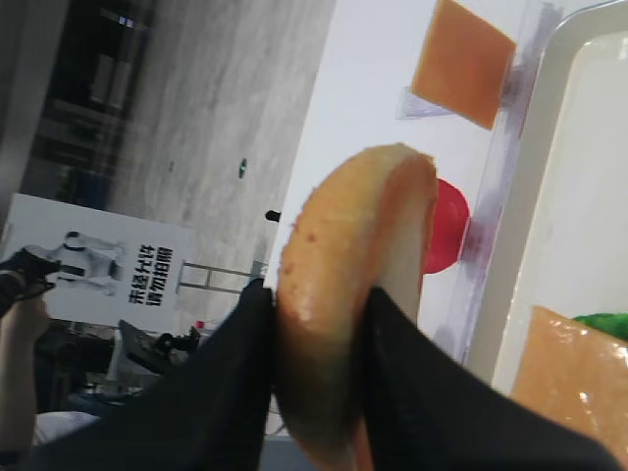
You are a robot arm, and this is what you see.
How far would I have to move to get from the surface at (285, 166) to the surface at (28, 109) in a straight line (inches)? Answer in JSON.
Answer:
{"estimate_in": 159.9}
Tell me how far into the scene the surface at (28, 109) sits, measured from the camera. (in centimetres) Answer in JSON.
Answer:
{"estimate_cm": 538.7}
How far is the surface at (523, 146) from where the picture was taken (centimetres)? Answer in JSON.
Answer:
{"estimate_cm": 36.2}
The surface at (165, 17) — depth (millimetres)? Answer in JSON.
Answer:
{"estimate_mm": 5900}
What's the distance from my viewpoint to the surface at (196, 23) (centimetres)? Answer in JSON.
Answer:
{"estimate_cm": 532.1}
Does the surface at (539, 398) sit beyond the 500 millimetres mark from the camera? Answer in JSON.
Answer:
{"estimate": false}
